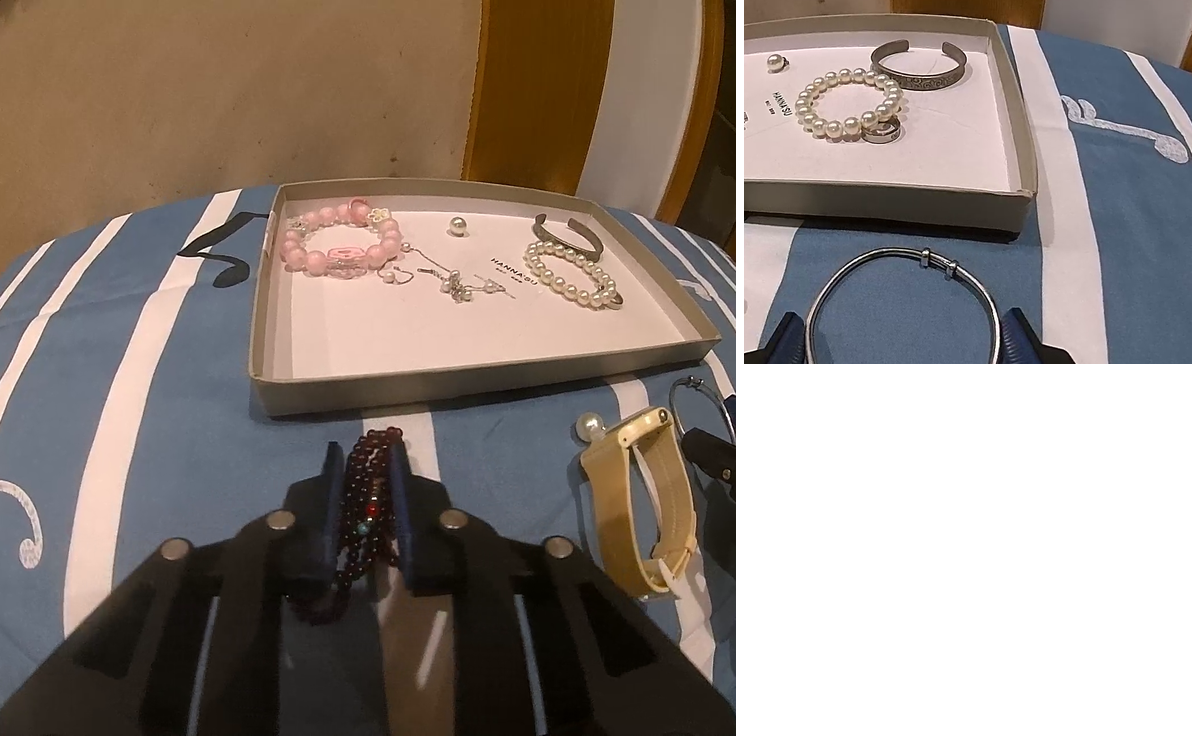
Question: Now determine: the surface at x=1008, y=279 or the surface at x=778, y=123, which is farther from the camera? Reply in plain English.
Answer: For the surface at x=1008, y=279 versus the surface at x=778, y=123, the deeper object is the surface at x=778, y=123.

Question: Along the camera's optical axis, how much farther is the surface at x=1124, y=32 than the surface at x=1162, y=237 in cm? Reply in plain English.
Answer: The surface at x=1124, y=32 sits deeper in the scene than the surface at x=1162, y=237, by 20.5 centimetres.

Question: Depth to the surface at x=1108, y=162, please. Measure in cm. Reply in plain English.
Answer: Seen from the camera, the surface at x=1108, y=162 lies at a depth of 20.1 centimetres.

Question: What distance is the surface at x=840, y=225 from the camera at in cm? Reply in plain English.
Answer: Relative to the camera, the surface at x=840, y=225 sits at a depth of 14.2 centimetres.

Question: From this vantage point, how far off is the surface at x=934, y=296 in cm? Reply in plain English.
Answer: The camera sees the surface at x=934, y=296 at a depth of 12.8 centimetres.

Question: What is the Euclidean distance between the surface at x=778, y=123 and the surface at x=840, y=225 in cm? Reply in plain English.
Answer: The distance of the surface at x=778, y=123 from the surface at x=840, y=225 is about 9.3 centimetres.

